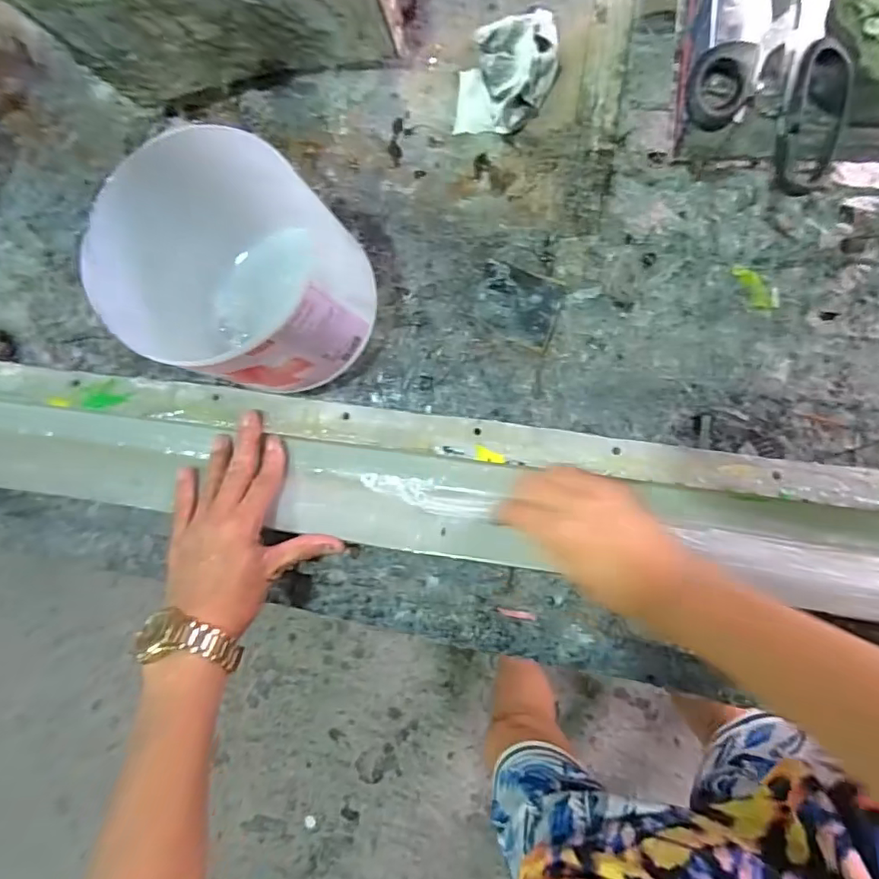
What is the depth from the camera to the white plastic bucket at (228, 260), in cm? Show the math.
Edges: (79, 269), (373, 271)
Actual span across the view: about 21.8 cm
Apparent span = sqrt((373 - 79)^2 + (271 - 269)^2) = 294 px
Focal length: about 560 px
Depth = focal length * actual span / apparent span = 560 * 21.8 / 294 = 41.5 cm
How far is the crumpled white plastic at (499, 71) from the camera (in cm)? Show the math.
Edges: (506, 16), (506, 135)
Actual span across the view: about 9.5 cm
Apparent span = 135 - 16 = 119 px
Depth = focal length * actual span / apparent span = 560 * 9.5 / 119 = 44.7 cm
